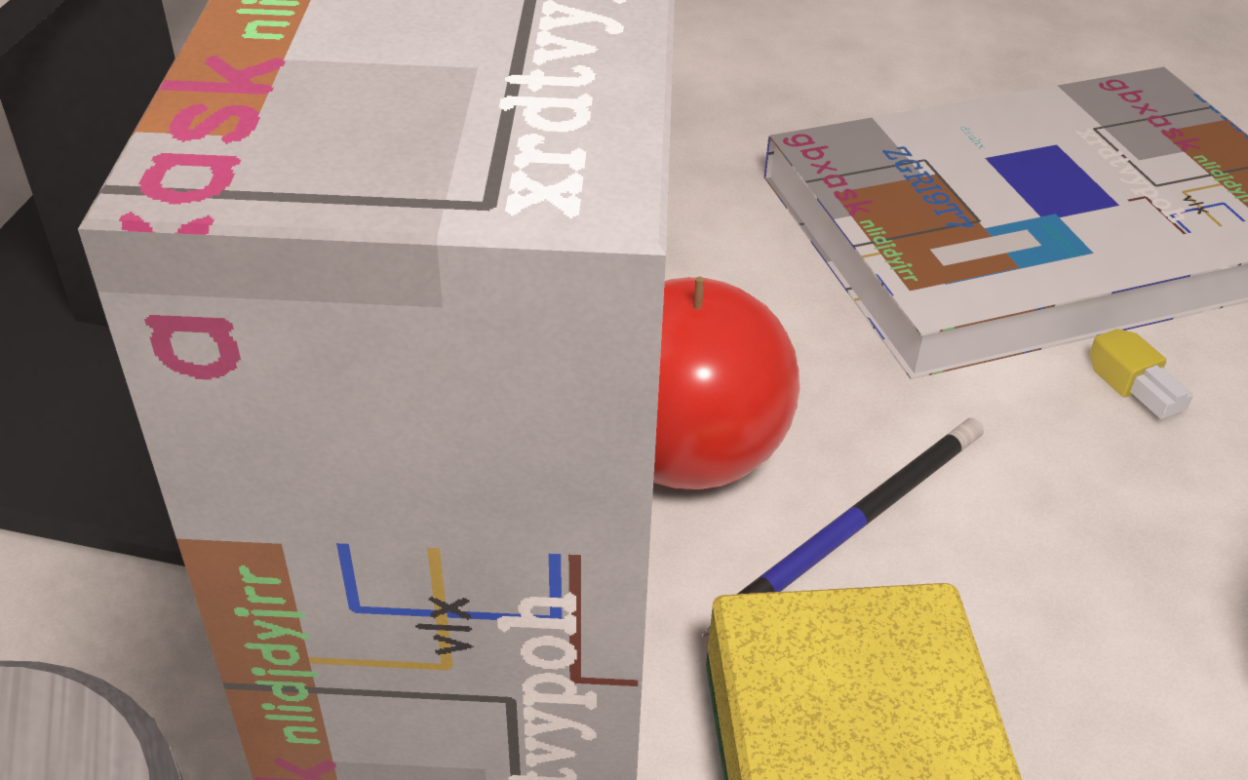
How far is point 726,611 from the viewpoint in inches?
13.48

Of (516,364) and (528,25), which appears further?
(528,25)

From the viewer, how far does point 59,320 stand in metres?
0.449

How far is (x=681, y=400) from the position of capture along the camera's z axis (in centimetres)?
37.2

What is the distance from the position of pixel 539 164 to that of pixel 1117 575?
0.301 m

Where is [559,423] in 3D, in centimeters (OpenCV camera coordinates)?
(-0.7, 0.4, 15.3)

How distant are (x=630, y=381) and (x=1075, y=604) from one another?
27.6cm

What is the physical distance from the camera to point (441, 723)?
7.74 inches

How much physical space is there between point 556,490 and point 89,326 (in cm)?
33.5

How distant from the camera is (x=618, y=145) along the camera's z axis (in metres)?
0.149

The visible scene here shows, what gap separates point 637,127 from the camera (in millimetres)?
151

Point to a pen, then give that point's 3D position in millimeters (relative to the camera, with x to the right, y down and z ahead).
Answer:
(865,511), at (72, 36, 399)

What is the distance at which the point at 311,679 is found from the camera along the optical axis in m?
0.190

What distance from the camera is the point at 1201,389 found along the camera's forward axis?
17.77 inches

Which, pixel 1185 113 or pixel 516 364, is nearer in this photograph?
pixel 516 364

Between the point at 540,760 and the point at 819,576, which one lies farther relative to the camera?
the point at 819,576

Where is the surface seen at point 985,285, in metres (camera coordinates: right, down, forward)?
(0.124, -0.036, 0.457)

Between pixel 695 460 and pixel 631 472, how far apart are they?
0.735ft
